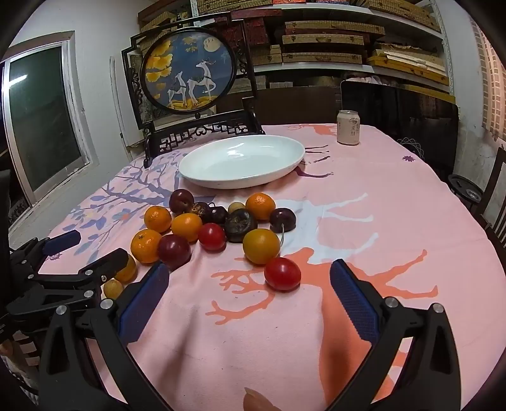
Teleop here, how wide is the red tomato so I can set the jaws? No need to be exact. Answer in a sentence. -> Measured across, the red tomato comes to 33 mm.
farther from camera: the red tomato or the plate? Answer in a sentence. -> Between the red tomato and the plate, the more distant from the lens is the plate.
What is the distance between the red tomato at (282, 273) and the plate at (241, 160), measured point to point? No need to be exact. Answer in a sentence. -> Measured in 3D, the distance from the red tomato to the plate is 316 mm.
